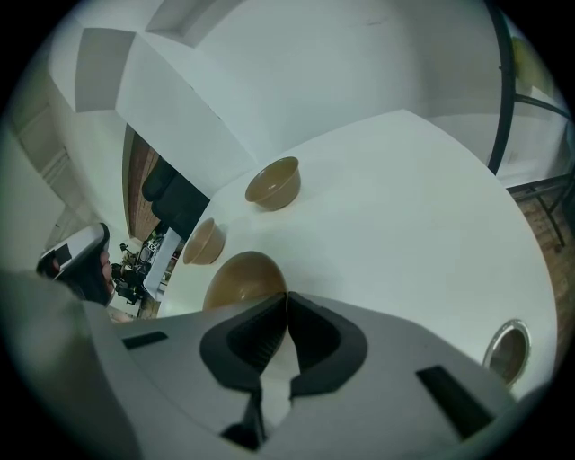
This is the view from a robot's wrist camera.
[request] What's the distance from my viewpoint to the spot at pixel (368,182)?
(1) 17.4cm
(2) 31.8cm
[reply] (1) 17.4cm
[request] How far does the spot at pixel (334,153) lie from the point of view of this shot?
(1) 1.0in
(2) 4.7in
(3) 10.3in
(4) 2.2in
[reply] (3) 10.3in
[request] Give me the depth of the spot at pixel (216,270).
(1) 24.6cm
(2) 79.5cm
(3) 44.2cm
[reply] (1) 24.6cm
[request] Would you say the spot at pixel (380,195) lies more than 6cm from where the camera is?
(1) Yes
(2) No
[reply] (1) Yes
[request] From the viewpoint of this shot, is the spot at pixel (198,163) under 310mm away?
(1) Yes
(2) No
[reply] (2) No
